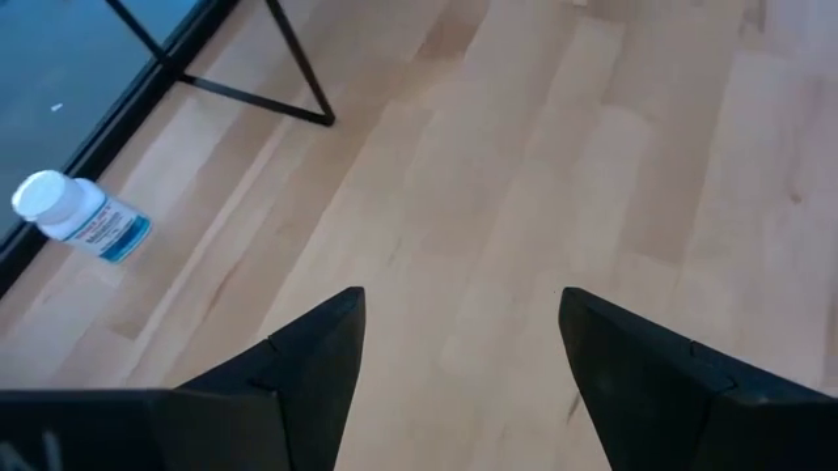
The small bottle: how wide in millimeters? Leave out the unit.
49

